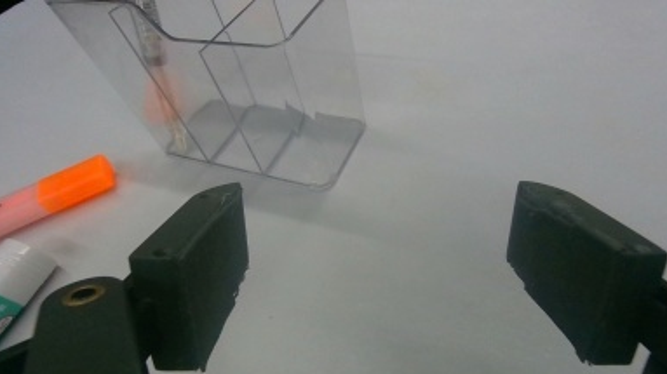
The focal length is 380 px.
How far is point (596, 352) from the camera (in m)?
0.075
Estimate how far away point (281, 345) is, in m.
0.160
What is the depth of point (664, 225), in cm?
16.6
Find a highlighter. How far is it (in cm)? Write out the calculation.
Position in the image: (86, 178)
Edges: (36, 180), (50, 212)
Apparent size = √((50 − 36)² + (212 − 180)²) = 35 px
True size ≈ 2.2 cm
Distance = focal length × true size ÷ apparent size = 380 × 2.2 ÷ 35 = 23.9 cm
